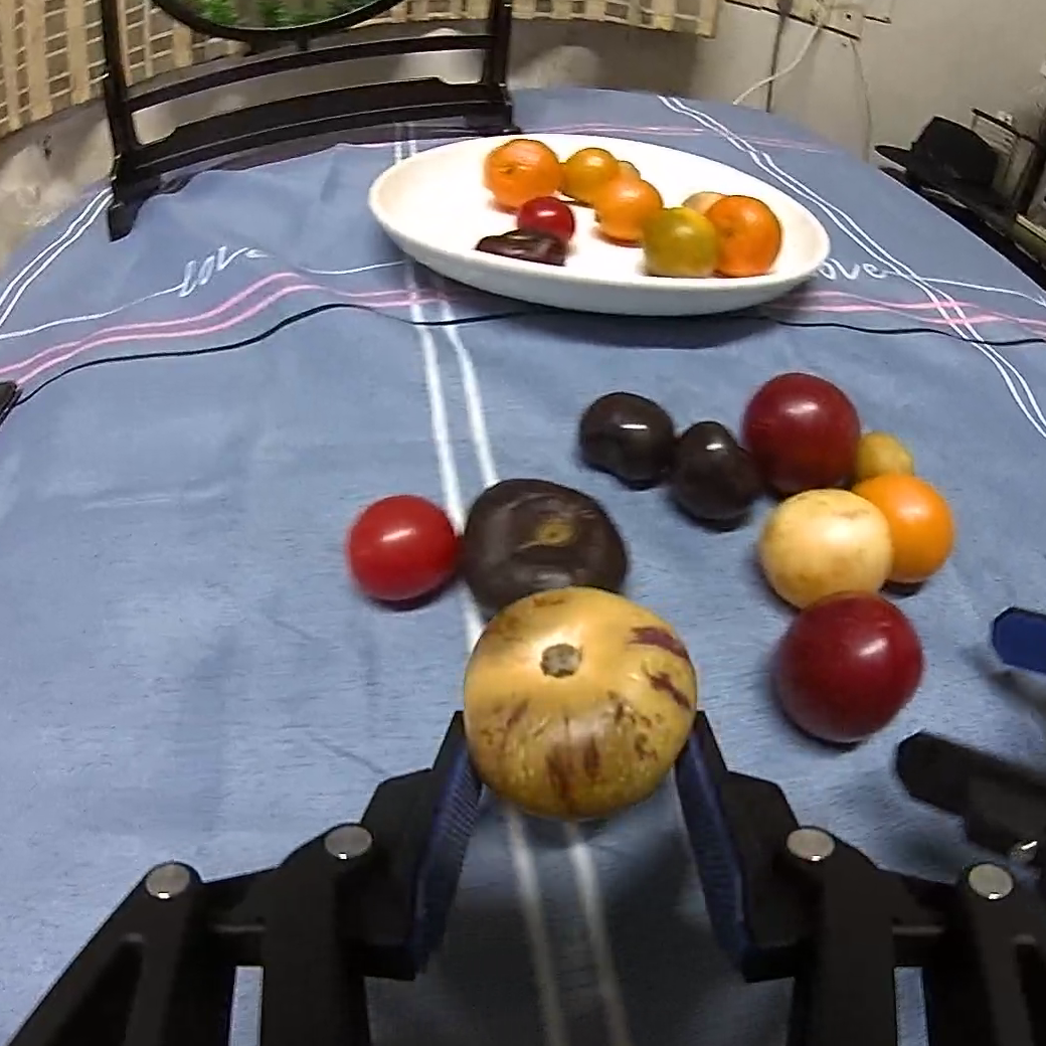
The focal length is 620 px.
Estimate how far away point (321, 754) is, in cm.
13.9
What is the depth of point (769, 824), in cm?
8.3
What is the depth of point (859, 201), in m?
0.419
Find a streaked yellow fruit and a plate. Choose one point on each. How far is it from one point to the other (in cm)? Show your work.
Streaked yellow fruit: pixel (578, 698), depth ≈ 10.0 cm
Plate: pixel (413, 207), depth ≈ 30.1 cm
Offset across the image ≈ 24.5 cm
Depth offset = 30.1 - 10.0 = 20.1 cm
Distance = √(offset across the image² + depth offset²) = √(24.5² + 20.1²) = 31.7 cm
